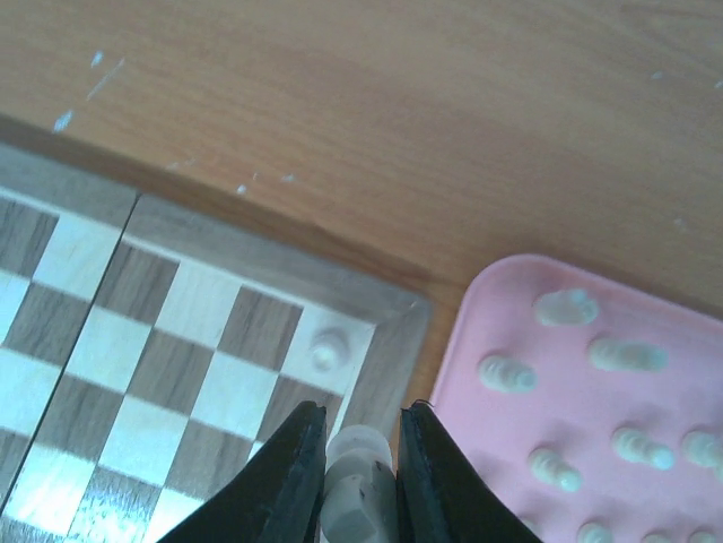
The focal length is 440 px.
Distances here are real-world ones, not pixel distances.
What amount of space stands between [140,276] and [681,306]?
10.62 inches

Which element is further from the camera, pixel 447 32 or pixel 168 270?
pixel 447 32

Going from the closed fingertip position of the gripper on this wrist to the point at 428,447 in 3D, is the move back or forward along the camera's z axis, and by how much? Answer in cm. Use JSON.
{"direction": "back", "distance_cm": 2.4}

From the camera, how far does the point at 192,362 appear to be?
0.193m

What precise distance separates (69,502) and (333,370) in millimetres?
123

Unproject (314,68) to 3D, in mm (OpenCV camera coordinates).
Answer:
(-26, -109, 238)

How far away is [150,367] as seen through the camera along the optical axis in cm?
19.2

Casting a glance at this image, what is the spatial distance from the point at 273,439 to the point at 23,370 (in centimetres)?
17.5

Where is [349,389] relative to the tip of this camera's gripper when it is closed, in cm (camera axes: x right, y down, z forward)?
(-0.7, 1.8, 10.0)

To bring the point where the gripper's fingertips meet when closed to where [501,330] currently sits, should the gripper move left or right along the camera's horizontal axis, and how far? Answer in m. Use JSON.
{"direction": "right", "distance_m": 0.069}

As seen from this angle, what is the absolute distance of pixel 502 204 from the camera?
9.19 inches

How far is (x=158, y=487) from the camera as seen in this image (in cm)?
18.6

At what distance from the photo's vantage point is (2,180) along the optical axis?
0.652 ft

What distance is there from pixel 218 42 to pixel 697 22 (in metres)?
0.270

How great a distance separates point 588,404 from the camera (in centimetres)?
22.1

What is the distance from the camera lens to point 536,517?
213mm

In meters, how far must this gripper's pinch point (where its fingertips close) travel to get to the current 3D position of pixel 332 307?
0.106

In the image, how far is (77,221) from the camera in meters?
0.197

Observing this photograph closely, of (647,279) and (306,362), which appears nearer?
(306,362)

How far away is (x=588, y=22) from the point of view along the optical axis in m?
0.248

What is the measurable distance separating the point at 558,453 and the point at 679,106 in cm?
20.0

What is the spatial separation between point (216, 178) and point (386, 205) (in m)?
0.089

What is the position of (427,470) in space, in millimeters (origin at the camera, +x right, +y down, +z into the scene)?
(10, 30, 66)

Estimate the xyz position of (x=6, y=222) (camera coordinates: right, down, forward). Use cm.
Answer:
(-16.0, -2.2, 19.6)
